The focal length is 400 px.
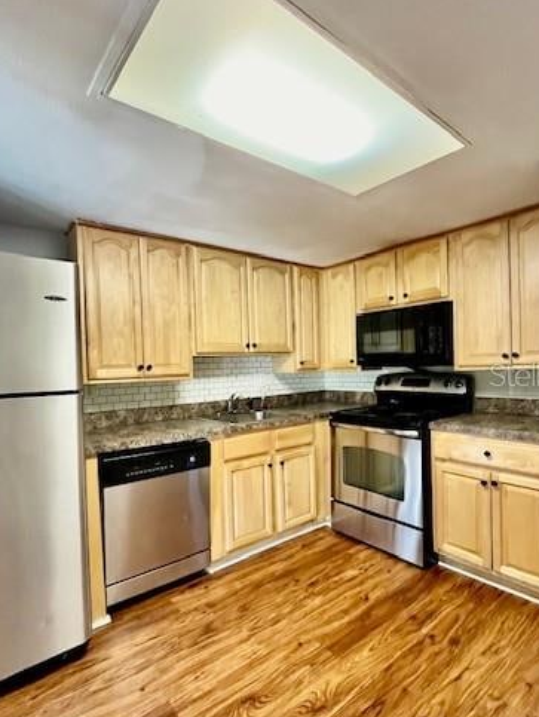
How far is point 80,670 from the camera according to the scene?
1.74 meters

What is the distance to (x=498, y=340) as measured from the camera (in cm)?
245

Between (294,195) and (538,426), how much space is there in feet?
6.01

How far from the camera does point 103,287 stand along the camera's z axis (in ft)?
7.92

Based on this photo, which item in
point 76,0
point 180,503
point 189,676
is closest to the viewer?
point 76,0

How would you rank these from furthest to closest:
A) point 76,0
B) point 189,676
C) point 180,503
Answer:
point 180,503 → point 189,676 → point 76,0

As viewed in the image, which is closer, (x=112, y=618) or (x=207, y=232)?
(x=112, y=618)

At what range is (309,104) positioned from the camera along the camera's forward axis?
1356 mm

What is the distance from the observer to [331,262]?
11.3 ft

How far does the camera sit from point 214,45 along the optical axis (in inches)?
43.2

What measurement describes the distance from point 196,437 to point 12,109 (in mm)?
1709

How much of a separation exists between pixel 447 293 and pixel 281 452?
158 centimetres

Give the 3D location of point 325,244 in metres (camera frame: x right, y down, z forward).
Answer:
(0.41, -0.82, 2.93)

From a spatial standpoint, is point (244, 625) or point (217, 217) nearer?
point (244, 625)

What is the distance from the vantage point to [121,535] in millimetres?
2144

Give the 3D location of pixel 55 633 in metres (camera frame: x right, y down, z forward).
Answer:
(-0.94, 1.21, 1.73)

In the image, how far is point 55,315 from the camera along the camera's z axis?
5.74 ft

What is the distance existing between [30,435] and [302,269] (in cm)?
247

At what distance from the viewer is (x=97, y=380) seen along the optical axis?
2.36 m

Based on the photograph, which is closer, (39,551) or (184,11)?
(184,11)

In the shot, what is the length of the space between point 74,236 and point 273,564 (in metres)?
2.41

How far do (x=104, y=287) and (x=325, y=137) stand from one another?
1.54m

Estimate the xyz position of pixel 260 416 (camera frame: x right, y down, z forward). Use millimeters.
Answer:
(-71, 460, 3139)
